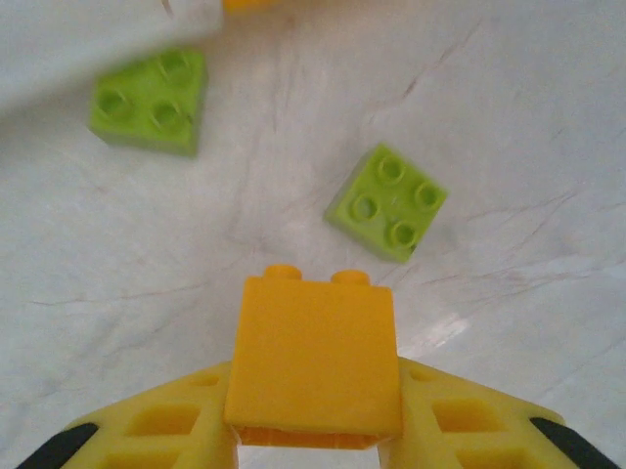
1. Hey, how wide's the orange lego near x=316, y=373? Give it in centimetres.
~3.1 centimetres
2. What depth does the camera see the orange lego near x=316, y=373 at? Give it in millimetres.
~72 millimetres
